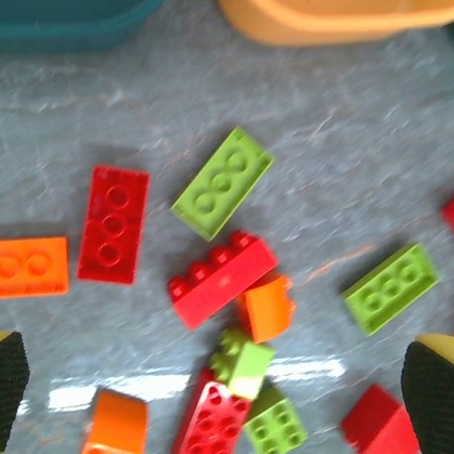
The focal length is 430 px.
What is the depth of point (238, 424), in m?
0.257
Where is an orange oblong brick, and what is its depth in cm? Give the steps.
Position in the image: (4, 268)
Edge pixels: (3, 240), (6, 297)
Size in the image = sqrt((6 - 3)^2 + (297 - 240)^2) = 57 px
Physical size: about 3.2 cm
Depth = focal length * physical size / size in the image = 430 * 3.2 / 57 = 24.1 cm
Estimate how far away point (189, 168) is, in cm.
26.7
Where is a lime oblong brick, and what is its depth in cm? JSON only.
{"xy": [221, 182], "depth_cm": 26.2}
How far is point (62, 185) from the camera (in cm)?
25.2
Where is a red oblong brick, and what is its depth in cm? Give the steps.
Position in the image: (113, 223)
Edge pixels: (104, 281), (121, 168)
Size in the image = sqrt((121 - 104)^2 + (281 - 168)^2) = 114 px
Physical size: about 6.3 cm
Depth = focal length * physical size / size in the image = 430 * 6.3 / 114 = 23.8 cm
